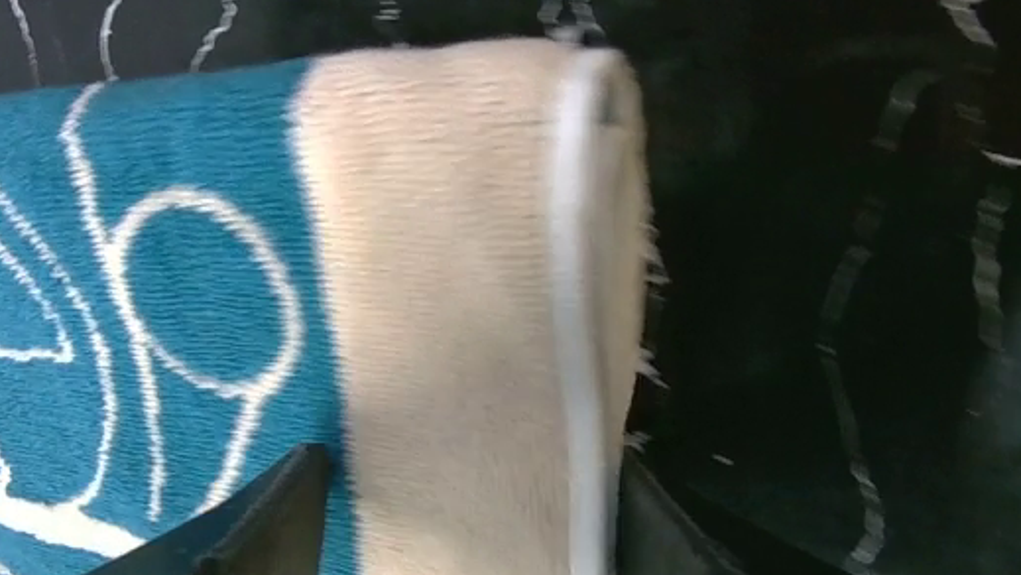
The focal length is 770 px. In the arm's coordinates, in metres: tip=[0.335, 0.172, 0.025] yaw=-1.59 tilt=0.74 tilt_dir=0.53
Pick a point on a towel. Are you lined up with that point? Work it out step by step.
Towel: at (115, 292)
Going straight down, the gripper lands at: (464, 465)
Offset right in the picture ≈ -0.076 m
Offset up in the picture ≈ 0.031 m
Picture right, in the arm's axes = (cos(yaw), sin(yaw)) = (cos(-1.59), sin(-1.59)) = (-0.019, -1.000)
Picture up, in the arm's axes = (-sin(yaw), cos(yaw)) = (1.000, -0.019)
Move = offset right × picture right + offset up × picture up = -0.076 × (-0.019, -1.000) + 0.031 × (1.000, -0.019) = (0.032, 0.075) m
Target = tip + move = (0.335, 0.172) + (0.032, 0.075) = (0.367, 0.247) m
Length of the move = √(0.032² + 0.075²) = 0.082 m
Lined up (within 0.02 m)? 0.082 ≥ 0.02, so no
